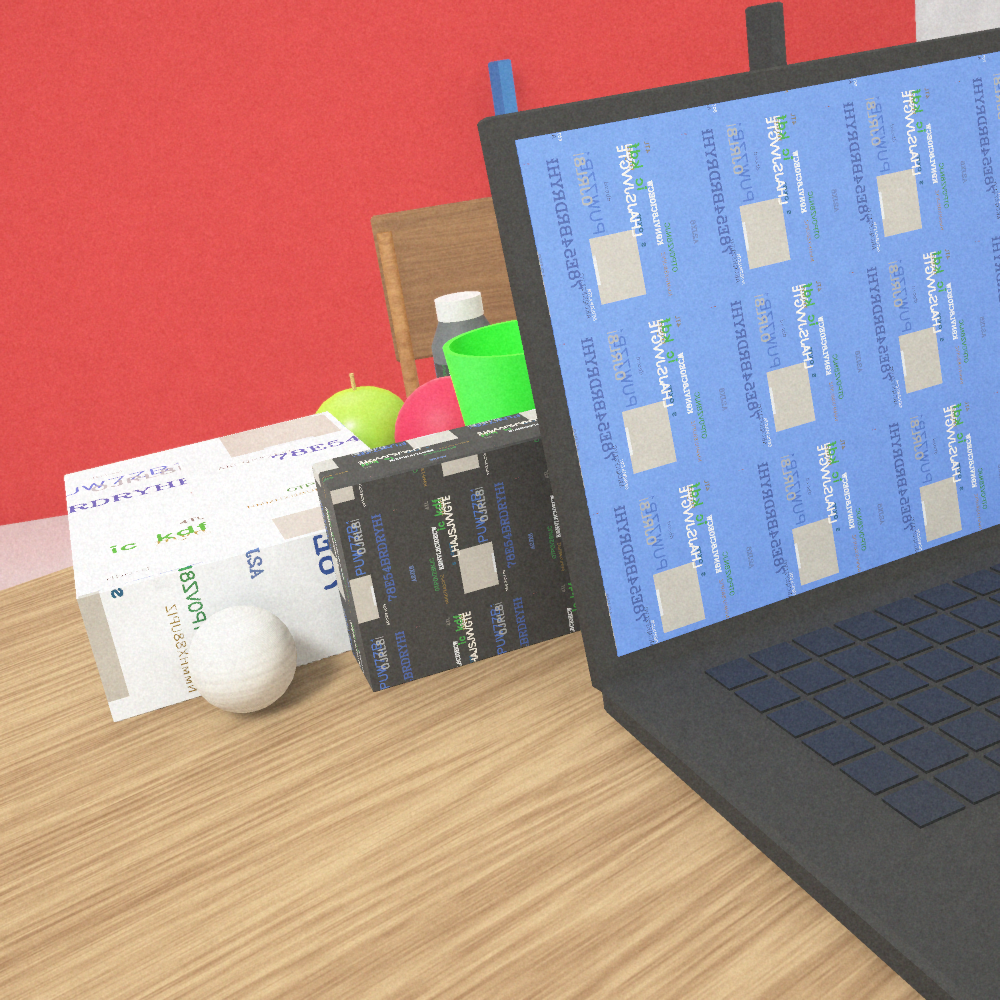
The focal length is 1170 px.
[request] In the actual world, the box at 203,553 is how far from the ball at 242,659? In mm, please. Roughly is fine.
[reply] approx. 59 mm
[request] In the actual world, point 774,54 is how far from point 105,823? In mm, please. Roughly is fine.
[reply] approx. 2006 mm
[request] In the actual world, point 113,915 is how far from point 176,107? In mm, please. Roughly is fine.
[reply] approx. 3185 mm
[request] In the actual world, point 874,335 is how far from point 155,69? In mm, please. Roughly is fine.
[reply] approx. 3131 mm
[request] Estimate depth: the ball at 242,659. In mm, please. Roughly is fine.
[reply] approx. 451 mm
